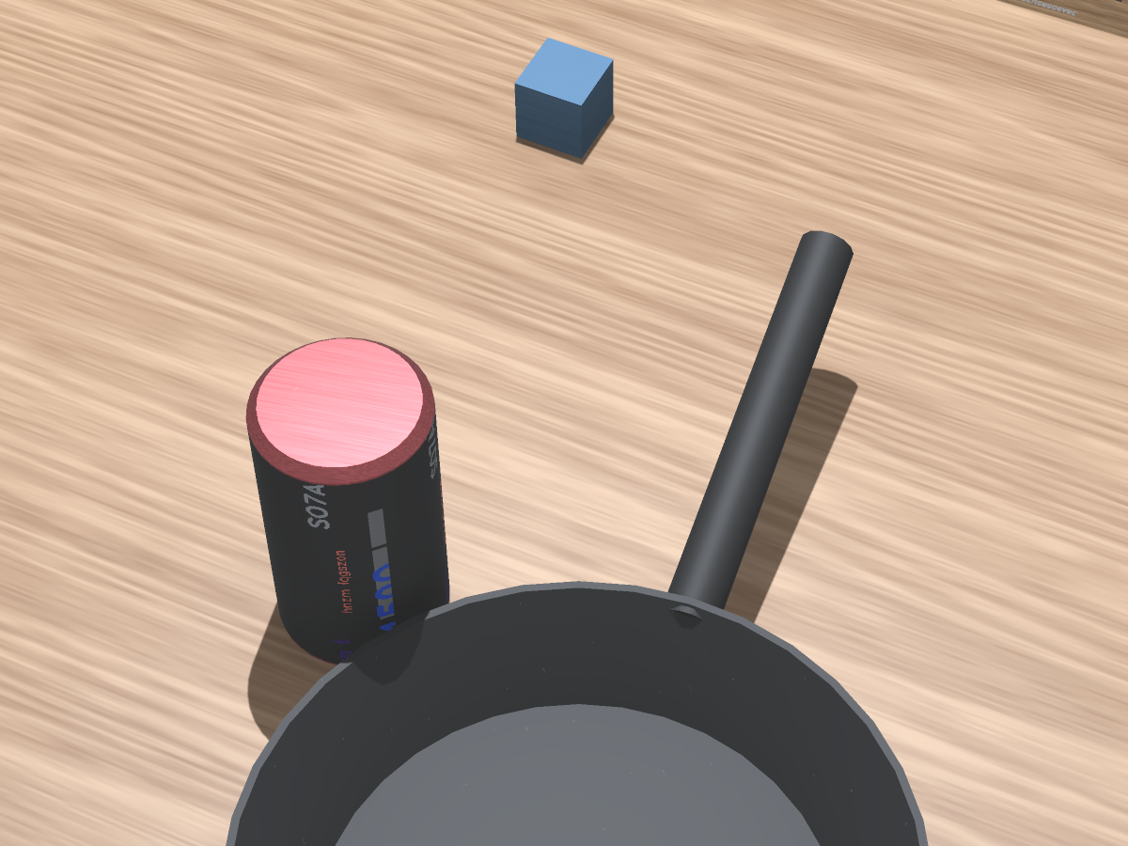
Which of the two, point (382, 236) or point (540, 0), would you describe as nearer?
point (382, 236)

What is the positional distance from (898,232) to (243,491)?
0.31m

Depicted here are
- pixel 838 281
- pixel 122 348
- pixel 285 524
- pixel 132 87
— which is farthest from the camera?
pixel 132 87

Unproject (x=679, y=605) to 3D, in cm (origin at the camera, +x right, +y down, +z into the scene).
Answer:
(4.2, 6.7, 91.9)

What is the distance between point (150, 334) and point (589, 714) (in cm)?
26.5

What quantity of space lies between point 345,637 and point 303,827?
0.08 m

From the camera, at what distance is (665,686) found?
0.93 m

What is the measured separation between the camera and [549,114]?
3.648 feet

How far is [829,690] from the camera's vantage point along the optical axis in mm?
896

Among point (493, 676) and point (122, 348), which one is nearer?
point (493, 676)

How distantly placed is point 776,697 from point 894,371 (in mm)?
189

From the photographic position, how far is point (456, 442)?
40.30 inches

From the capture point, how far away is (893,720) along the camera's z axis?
3.079ft

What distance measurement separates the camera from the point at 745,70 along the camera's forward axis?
1159 millimetres

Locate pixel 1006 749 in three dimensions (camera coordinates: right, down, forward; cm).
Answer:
(16.3, 12.0, 93.0)

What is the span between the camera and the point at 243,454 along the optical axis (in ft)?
3.35

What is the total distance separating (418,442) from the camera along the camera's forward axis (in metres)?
0.87
